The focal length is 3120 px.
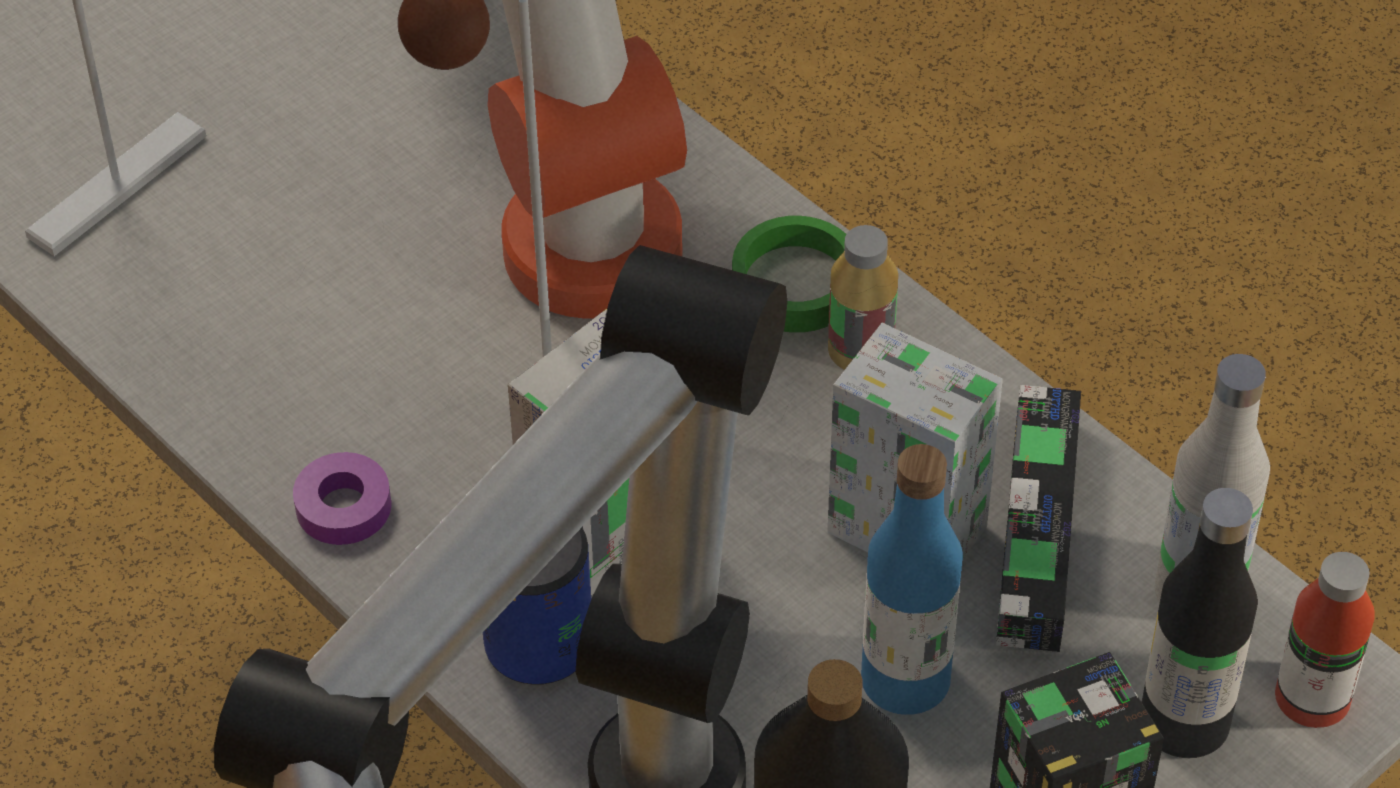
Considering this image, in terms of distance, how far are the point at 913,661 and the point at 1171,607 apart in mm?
177

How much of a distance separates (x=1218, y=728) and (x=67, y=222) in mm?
935

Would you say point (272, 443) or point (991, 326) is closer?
point (272, 443)

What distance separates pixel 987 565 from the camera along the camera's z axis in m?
2.141

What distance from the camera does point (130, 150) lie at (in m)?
2.382

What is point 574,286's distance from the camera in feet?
7.418

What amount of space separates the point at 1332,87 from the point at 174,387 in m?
1.829

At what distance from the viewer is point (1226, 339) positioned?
11.169ft

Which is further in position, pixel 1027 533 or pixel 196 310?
pixel 196 310

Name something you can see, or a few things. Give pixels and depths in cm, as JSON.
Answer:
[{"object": "bottle", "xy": [1326, 643], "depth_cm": 198.3}]

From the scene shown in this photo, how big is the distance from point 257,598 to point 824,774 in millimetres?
1556

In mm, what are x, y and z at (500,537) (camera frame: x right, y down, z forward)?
(-110, 79, 1726)

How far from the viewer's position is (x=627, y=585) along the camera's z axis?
185.2cm

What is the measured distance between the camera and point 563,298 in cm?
226.9

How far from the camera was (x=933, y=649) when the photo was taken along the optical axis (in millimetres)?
2011

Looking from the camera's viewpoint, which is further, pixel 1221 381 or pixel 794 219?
pixel 794 219

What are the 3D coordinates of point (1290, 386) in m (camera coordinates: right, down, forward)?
(0.637, -0.008, 3.361)

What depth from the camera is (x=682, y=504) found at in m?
1.797
